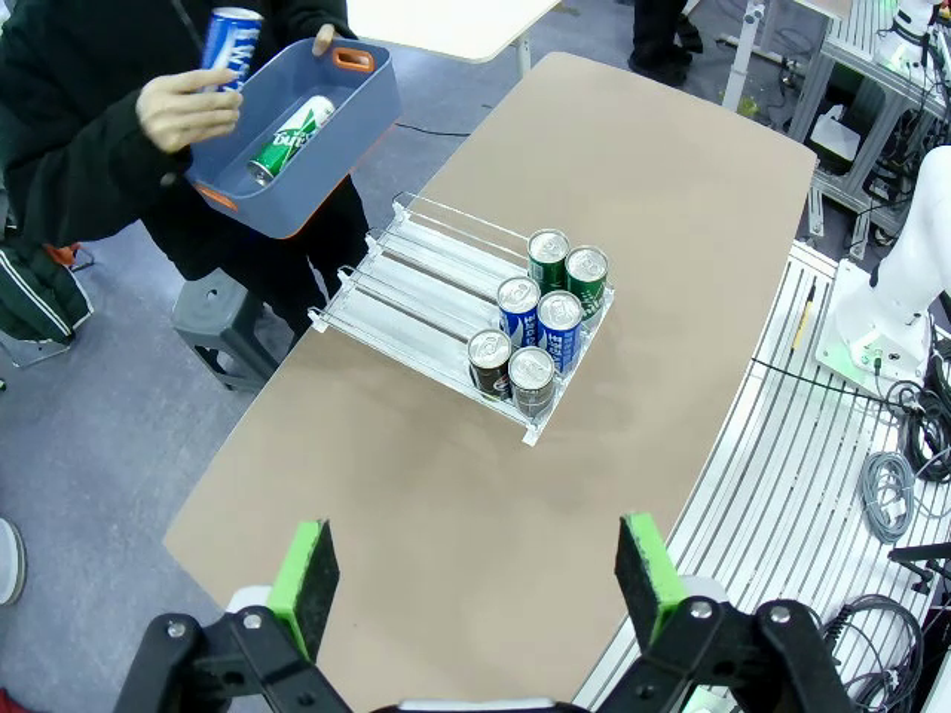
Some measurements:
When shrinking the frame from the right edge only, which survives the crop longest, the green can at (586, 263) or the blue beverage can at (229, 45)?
The blue beverage can.
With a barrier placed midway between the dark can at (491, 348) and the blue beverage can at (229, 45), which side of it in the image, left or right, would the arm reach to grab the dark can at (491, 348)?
Right.
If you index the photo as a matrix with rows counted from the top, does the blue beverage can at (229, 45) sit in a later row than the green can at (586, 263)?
No.
